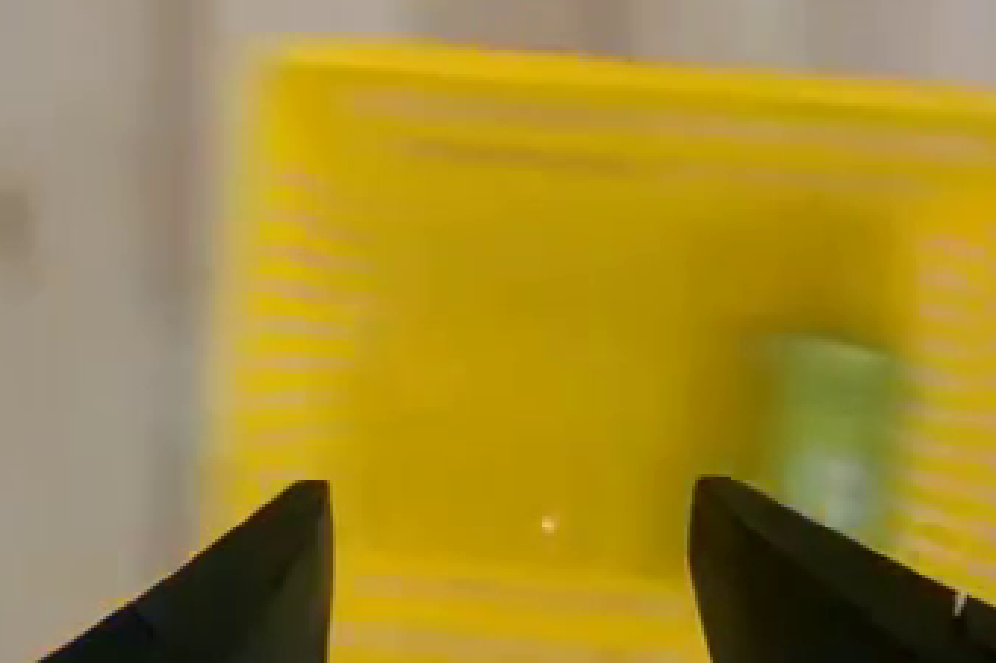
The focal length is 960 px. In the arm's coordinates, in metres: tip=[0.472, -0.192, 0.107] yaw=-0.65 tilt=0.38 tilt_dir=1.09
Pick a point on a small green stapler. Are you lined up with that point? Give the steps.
Small green stapler: pixel (832, 437)
Going straight down, the gripper lands at: (521, 459)
Error right in the image ≈ 0.063 m
Error up in the image ≈ 0.006 m
Image right, in the arm's axes = (cos(yaw), sin(yaw)) = (cos(-0.65), sin(-0.65)) = (0.796, -0.605)
Image up, in the arm's axes = (-sin(yaw), cos(yaw)) = (0.605, 0.796)
Move = error right × image right + error up × image up = 0.063 × (0.796, -0.605) + 0.006 × (0.605, 0.796) = (0.054, -0.033) m
Target = tip + move = (0.472, -0.192) + (0.054, -0.033) = (0.526, -0.225) m
Distance to move = √(0.054² + (-0.033)²) = 0.063 m
Lined up (within 0.02 m)? 0.063 ≥ 0.02, so no
